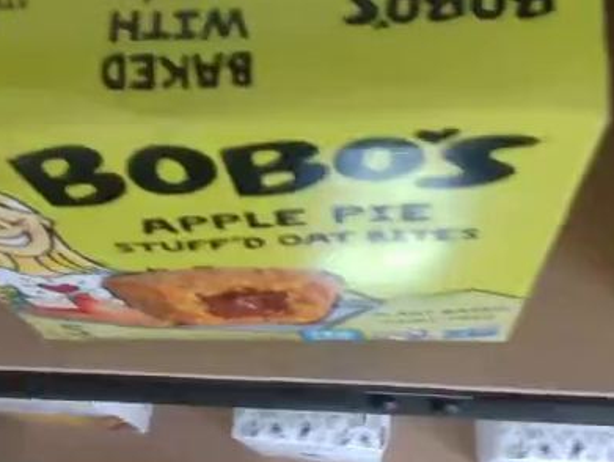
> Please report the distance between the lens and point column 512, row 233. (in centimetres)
22.1 cm.
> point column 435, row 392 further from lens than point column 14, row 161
Yes.
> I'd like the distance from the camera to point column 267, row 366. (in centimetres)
31.3 cm.
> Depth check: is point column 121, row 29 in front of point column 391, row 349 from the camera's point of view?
Yes.
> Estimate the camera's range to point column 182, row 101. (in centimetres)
17.5 cm.
